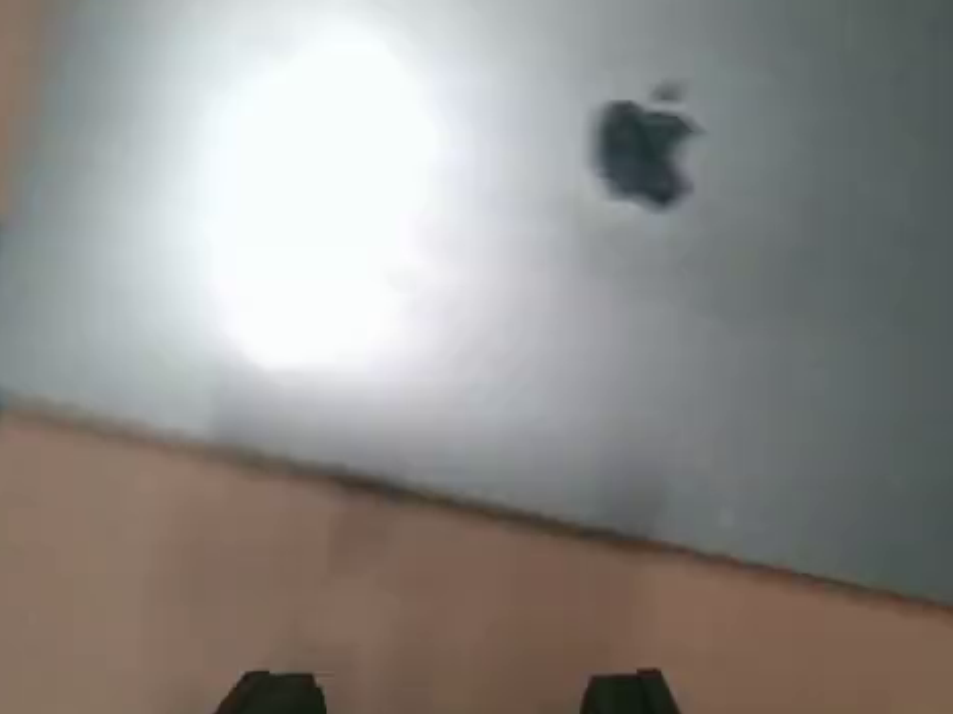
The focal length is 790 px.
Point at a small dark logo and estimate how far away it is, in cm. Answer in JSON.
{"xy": [635, 141], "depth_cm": 21.4}
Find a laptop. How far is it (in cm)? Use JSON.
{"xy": [682, 249], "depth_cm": 21.6}
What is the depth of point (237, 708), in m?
0.125
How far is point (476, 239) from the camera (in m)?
0.207
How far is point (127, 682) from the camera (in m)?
0.195
